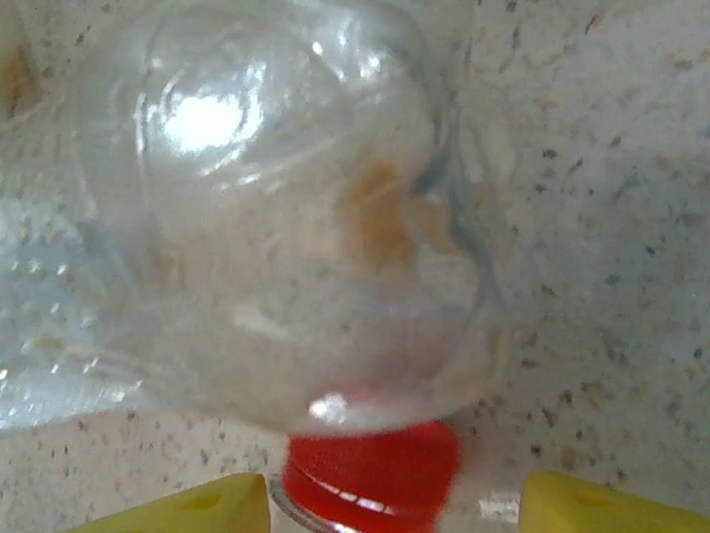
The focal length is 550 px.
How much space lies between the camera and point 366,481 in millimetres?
90

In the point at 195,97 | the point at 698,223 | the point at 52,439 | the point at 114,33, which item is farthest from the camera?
the point at 52,439

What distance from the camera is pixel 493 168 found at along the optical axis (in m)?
0.099

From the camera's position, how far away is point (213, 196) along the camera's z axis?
0.104 metres

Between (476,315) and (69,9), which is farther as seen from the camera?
(69,9)

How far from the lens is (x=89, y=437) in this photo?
0.519 feet

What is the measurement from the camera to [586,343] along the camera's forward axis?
0.306 ft

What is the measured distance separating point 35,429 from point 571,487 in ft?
0.521

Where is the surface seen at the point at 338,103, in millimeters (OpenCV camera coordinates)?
(-3, -28, 97)

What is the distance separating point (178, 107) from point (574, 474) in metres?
0.099

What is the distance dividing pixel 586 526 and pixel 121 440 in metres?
0.127

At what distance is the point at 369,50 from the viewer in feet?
0.316

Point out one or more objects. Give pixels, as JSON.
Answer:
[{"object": "clear bottle", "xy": [300, 206]}]

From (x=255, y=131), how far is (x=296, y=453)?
0.058 metres

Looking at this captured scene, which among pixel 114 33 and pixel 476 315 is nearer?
pixel 476 315

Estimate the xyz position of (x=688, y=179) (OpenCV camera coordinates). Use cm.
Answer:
(5.3, -1.4, 8.4)

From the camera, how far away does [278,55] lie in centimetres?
10.1

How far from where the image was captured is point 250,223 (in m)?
0.102
